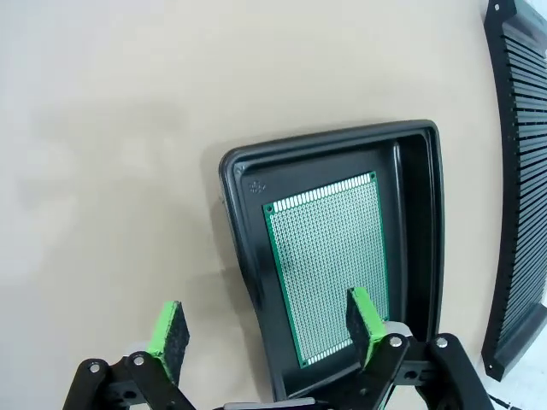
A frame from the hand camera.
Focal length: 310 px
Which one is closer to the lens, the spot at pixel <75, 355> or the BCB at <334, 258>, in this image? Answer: The nearer one is the spot at pixel <75, 355>.
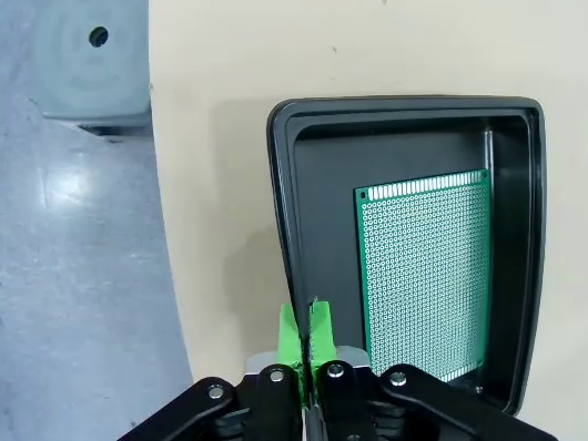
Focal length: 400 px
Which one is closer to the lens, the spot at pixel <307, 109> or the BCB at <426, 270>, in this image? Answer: The nearer one is the spot at pixel <307, 109>.
